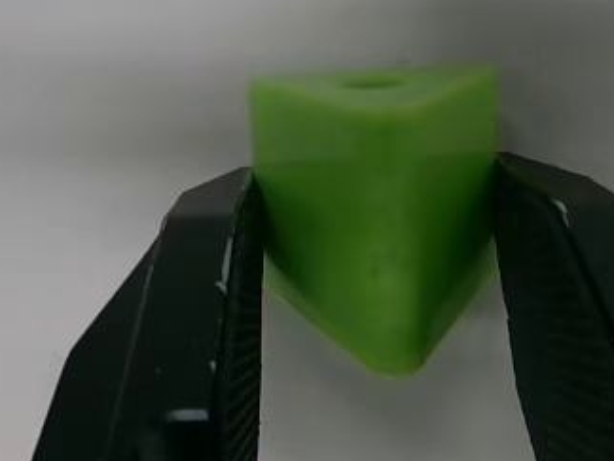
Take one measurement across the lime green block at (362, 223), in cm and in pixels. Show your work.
Real span ≈ 2.8 cm
Endpoints: (267, 228), (491, 218)
Span in pixels = √((491 − 267)² + (228 − 218)²) = 224 px
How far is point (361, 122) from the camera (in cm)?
7.6
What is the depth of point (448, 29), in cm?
10.2
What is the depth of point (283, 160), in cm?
8.9
